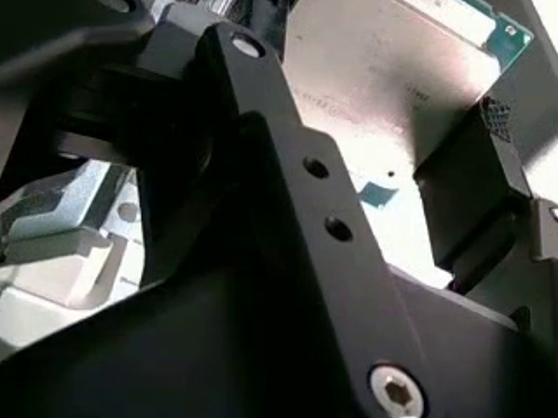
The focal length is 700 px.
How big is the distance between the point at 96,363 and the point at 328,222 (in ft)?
0.107

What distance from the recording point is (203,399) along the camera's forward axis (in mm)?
67

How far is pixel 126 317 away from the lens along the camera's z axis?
7.2cm

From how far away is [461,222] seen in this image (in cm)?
14.6

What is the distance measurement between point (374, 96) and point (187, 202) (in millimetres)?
61

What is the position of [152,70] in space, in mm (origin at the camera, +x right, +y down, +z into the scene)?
(-20, -22, 109)

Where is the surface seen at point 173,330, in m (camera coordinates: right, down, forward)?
(-0.011, 0.013, 0.072)

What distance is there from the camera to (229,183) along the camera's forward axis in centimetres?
9.8

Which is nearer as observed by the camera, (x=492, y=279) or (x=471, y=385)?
(x=471, y=385)

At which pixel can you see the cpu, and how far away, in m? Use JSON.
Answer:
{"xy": [393, 32], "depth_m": 0.145}

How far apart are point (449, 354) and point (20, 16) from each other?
73 millimetres

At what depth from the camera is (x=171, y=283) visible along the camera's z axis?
0.080 metres

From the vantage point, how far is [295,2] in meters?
0.141

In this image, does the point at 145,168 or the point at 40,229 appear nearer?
the point at 145,168

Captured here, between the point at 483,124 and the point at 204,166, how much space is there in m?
0.073

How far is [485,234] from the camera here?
13.9 cm

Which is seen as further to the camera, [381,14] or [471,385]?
[381,14]

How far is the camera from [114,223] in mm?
263
